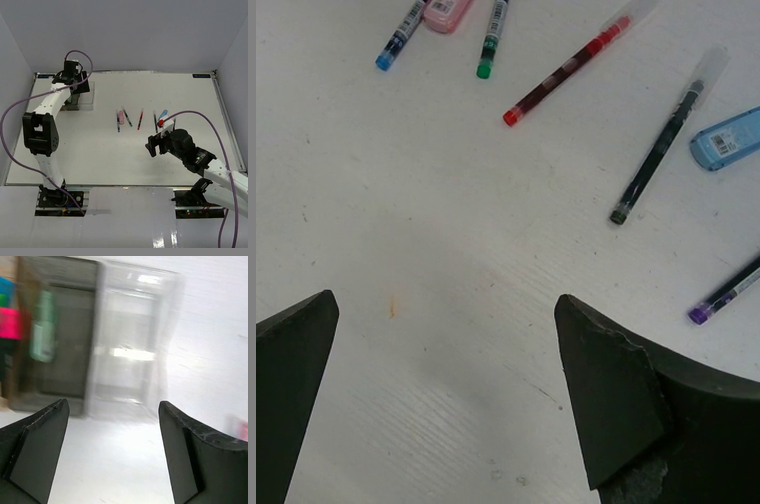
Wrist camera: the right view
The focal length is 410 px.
The purple pen @ 746,277 — how far ahead of the fingertips along the approach axis?
6.5 cm

How far ahead of the fingertips is the blue pen @ 396,36, measured along the gripper's pointing direction?
23.0 cm

Looking at the image, is the blue pen @ 396,36 situated on the gripper's left or right?
Left

Test item: indicate whether the green pen @ 490,43 is located left or right of the gripper.
Right

Could you estimate how far the red pen @ 566,68 is from the fingertips of the gripper?
21.1 cm

Sideways move to line up with the purple pen @ 746,277, please.
Right 17.7 cm

Looking at this photo, what's the depth of the black pen @ 661,147?
26.5 cm

Can you confirm the black pen @ 661,147 lies to the right of the end effector?
Yep

